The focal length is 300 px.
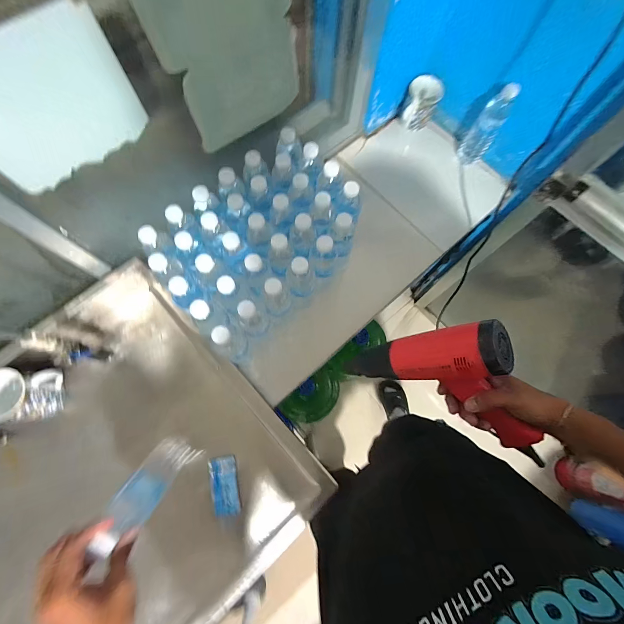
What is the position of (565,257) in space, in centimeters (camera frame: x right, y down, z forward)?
(136.4, -29.4, 163.7)

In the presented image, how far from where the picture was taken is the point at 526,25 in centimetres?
62.3

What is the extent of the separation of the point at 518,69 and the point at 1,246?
3.658ft

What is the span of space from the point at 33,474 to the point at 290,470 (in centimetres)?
51.8

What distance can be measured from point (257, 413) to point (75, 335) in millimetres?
410

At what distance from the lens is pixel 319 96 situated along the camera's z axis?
909 mm

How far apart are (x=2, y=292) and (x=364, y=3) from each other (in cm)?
87.5

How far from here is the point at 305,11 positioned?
770 mm

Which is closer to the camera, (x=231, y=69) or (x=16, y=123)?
(x=16, y=123)

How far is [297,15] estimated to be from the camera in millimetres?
785

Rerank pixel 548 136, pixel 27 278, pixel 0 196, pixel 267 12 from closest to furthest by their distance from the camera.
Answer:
pixel 0 196 → pixel 267 12 → pixel 27 278 → pixel 548 136

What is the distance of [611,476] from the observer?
370mm

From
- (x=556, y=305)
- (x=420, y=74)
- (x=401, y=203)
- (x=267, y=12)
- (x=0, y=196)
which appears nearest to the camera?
(x=0, y=196)

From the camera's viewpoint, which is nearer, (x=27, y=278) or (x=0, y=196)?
(x=0, y=196)

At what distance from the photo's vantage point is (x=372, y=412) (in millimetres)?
1437

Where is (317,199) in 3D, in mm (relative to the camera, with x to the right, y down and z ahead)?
(10, -221, 595)

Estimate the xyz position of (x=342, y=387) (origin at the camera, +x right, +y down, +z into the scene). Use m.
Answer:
(0.148, 0.365, 1.479)

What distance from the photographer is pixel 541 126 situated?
70.0 cm

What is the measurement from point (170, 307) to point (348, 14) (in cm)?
74.6

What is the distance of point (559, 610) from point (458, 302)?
5.190ft

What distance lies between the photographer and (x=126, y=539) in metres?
0.38

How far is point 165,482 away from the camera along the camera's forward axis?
471mm

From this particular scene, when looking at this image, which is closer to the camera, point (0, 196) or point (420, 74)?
point (0, 196)
